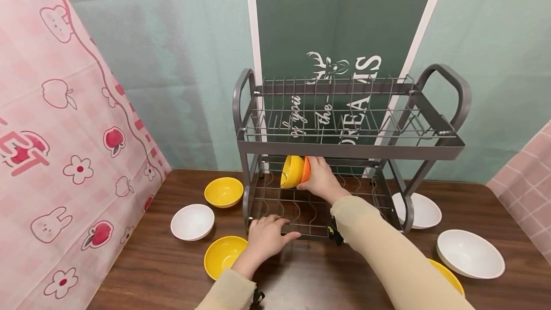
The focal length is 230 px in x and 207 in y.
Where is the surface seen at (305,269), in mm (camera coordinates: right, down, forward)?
(70, 297, 544)

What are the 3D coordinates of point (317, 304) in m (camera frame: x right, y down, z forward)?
(0.087, 0.342, 0.481)

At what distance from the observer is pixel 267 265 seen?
1.797ft

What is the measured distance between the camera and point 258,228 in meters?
0.501

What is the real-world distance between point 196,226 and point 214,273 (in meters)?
0.129

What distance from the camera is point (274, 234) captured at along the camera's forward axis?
0.469 meters

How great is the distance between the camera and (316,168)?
547 millimetres

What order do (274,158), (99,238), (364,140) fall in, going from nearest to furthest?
(99,238)
(364,140)
(274,158)

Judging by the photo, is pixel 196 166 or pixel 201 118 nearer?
pixel 201 118

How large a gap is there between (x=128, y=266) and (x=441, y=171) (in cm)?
89.2

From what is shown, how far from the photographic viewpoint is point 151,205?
689 mm

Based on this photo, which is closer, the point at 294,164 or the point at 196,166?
the point at 294,164

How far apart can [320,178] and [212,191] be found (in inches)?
12.40

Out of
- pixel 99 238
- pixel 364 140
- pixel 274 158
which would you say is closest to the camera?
pixel 99 238

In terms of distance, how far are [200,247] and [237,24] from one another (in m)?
0.575

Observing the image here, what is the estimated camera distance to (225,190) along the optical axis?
68.1 centimetres

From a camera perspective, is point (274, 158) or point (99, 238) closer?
point (99, 238)

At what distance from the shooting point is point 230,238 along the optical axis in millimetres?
522

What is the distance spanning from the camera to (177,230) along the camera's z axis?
55.9 centimetres

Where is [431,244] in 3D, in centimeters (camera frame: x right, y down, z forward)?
(36.9, 23.7, 58.4)

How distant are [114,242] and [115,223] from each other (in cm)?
5.4

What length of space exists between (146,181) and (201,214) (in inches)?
8.46

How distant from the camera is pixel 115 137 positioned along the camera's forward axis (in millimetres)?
534
